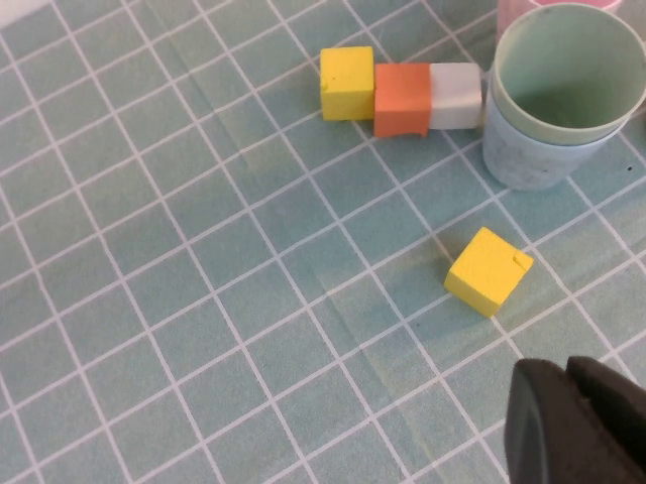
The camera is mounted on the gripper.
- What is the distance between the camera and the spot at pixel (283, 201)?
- 421 mm
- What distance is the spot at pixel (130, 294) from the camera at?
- 409 mm
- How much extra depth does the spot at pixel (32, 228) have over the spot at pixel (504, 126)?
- 96 mm
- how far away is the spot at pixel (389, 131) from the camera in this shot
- 421 mm
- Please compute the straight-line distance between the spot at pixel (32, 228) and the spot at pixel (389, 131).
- 257 mm
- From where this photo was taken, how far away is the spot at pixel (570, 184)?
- 409 mm
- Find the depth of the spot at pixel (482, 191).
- 410 mm
